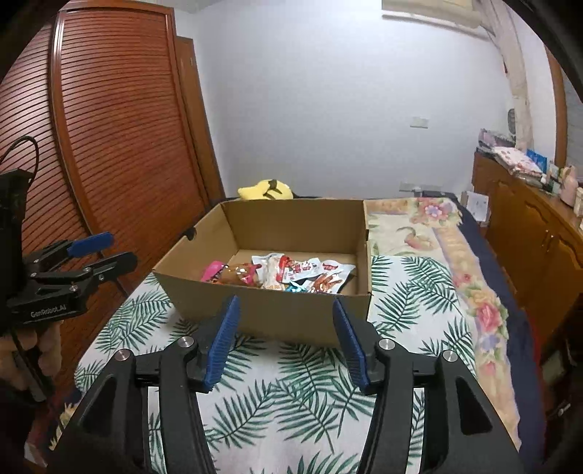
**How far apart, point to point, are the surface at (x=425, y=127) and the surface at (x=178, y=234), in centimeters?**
204.3 cm.

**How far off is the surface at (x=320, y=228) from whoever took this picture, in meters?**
0.450 m.

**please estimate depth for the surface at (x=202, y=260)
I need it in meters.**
0.415 m.

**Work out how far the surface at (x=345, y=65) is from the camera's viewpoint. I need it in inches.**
54.4 in.

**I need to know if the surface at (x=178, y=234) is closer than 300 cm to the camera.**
Yep.

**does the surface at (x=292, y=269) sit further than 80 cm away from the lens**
Nope.

